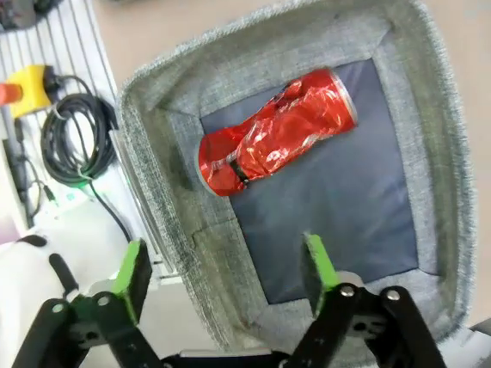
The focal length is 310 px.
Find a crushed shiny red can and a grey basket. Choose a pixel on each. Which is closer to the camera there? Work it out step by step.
Crushed shiny red can: at (274, 133), depth: about 23.2 cm
Grey basket: at (430, 110), depth: about 19.9 cm
Depths: 19.9 < 23.2
Closer to the camera: grey basket
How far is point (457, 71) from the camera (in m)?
0.21
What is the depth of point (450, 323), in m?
0.19
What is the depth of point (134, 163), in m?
0.22
